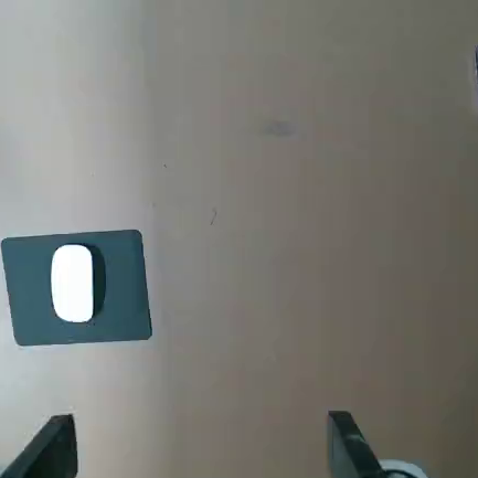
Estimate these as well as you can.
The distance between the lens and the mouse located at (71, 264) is 60.4 cm.
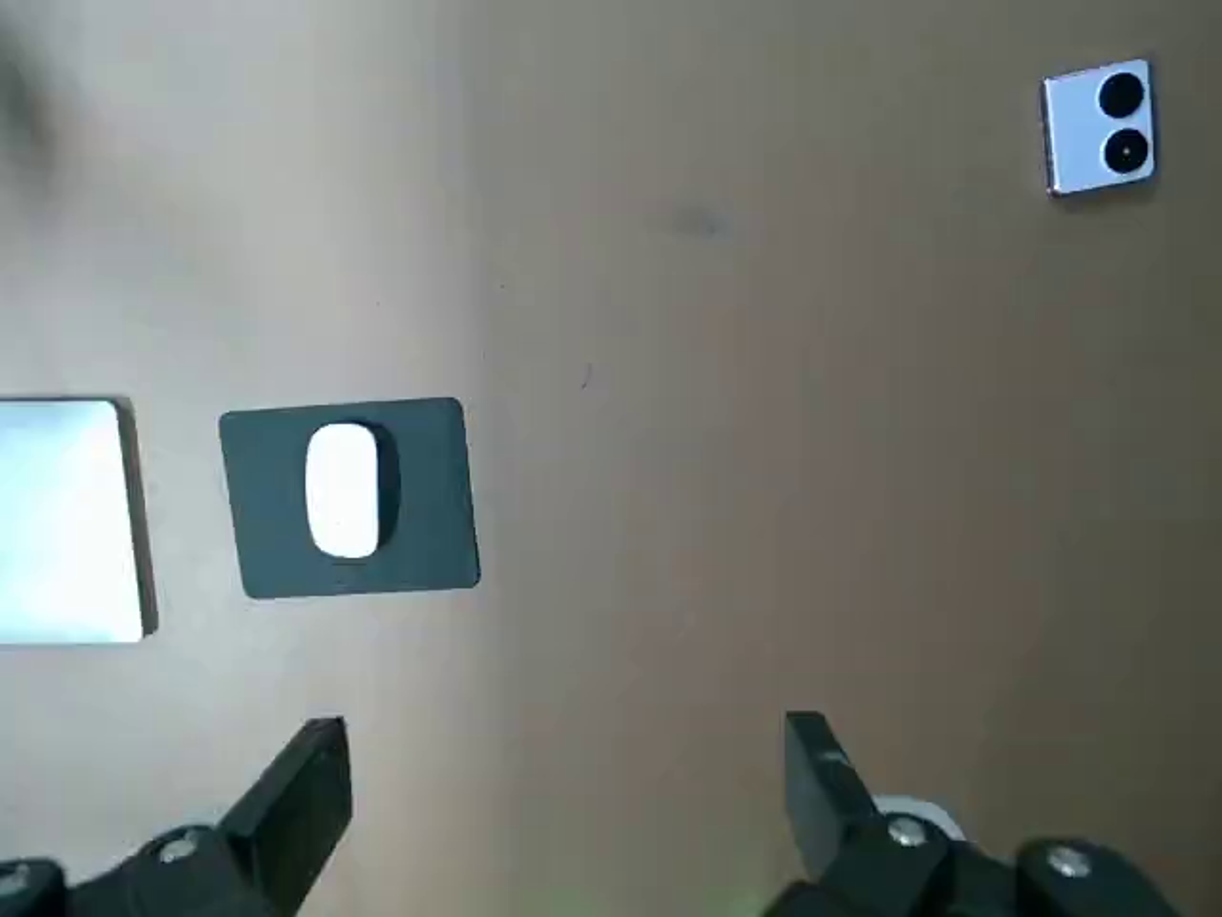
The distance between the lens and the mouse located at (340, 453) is 60.3 cm.
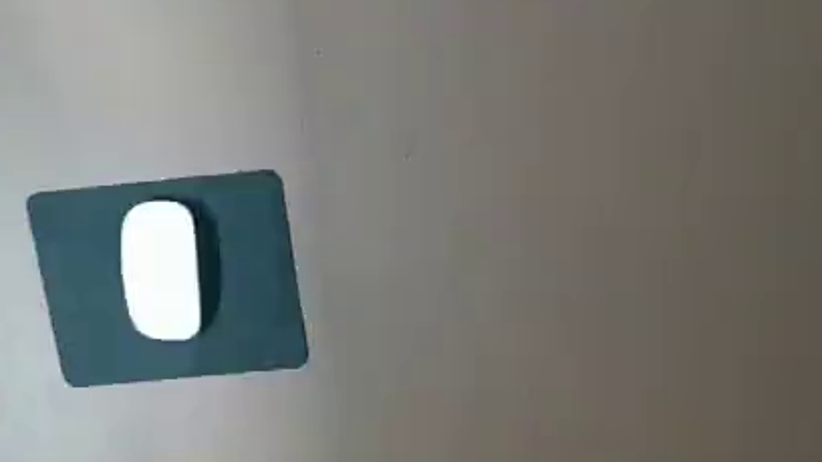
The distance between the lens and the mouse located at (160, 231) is 61.1 cm.
